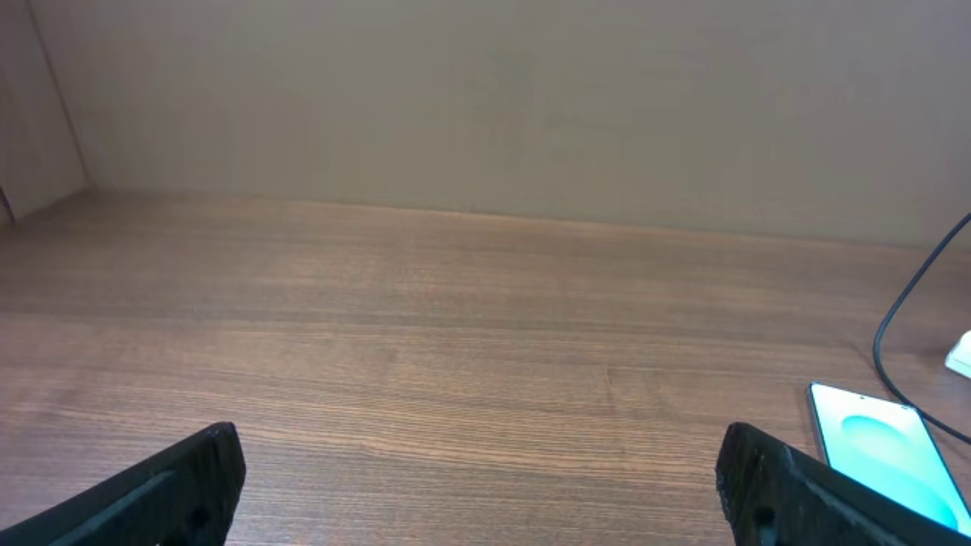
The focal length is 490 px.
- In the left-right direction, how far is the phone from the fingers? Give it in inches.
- For the fingers to line up with the phone, the hand should shift 10.3 inches to the right.
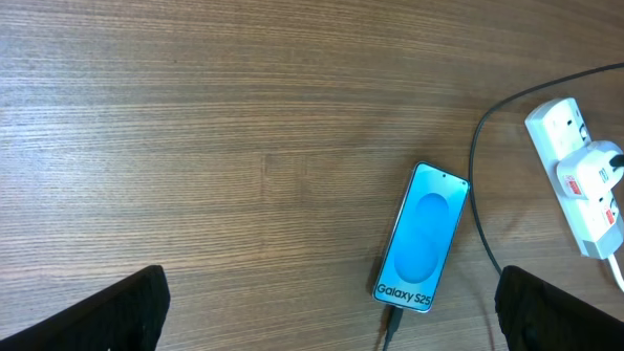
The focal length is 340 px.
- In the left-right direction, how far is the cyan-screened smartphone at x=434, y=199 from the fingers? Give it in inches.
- For the fingers to line up with the cyan-screened smartphone, the hand should shift 4.0 inches to the right.
